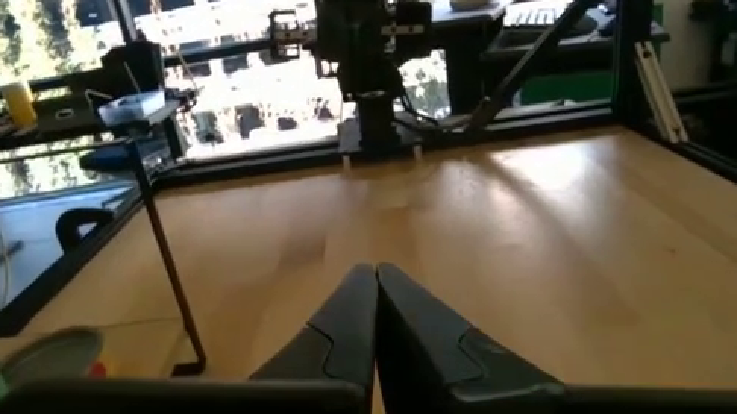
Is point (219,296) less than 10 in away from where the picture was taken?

no

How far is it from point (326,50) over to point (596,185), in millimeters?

That's roughly 339 mm.

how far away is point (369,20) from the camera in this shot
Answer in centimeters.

About 56.3 cm from the camera.

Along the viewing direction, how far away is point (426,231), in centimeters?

About 52.1 cm from the camera.

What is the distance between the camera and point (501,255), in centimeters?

Point (501,255) sits about 46.0 cm away.

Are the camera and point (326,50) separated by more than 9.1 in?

yes

